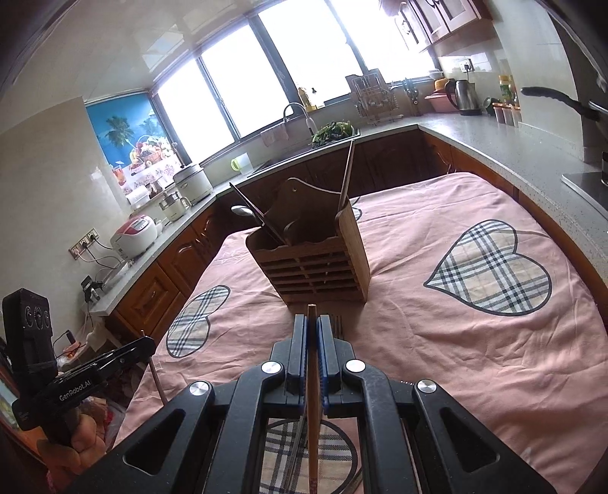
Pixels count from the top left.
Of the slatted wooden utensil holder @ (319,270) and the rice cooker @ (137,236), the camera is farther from the rice cooker.
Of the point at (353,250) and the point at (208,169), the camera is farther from the point at (208,169).
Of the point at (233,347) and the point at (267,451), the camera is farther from the point at (233,347).
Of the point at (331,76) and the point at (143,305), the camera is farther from the point at (331,76).
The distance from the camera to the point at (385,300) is 319 mm.
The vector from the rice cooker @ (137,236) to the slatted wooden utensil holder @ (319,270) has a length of 1273 mm.
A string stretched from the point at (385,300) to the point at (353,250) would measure 88 mm.
